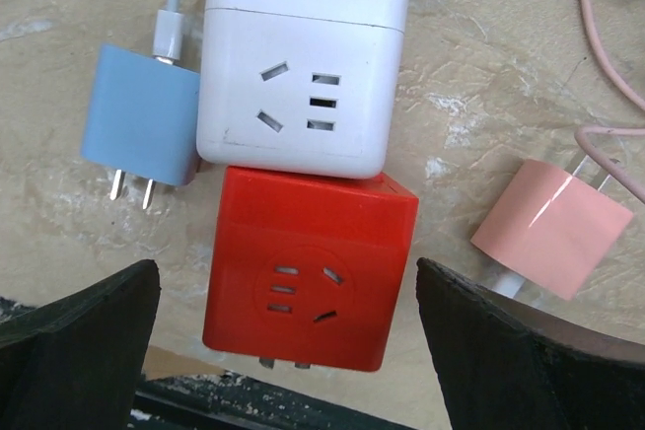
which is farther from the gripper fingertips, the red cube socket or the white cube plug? The white cube plug
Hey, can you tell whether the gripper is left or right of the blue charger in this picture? Right
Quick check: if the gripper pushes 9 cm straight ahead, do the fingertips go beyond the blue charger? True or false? True
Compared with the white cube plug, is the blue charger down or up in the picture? Down
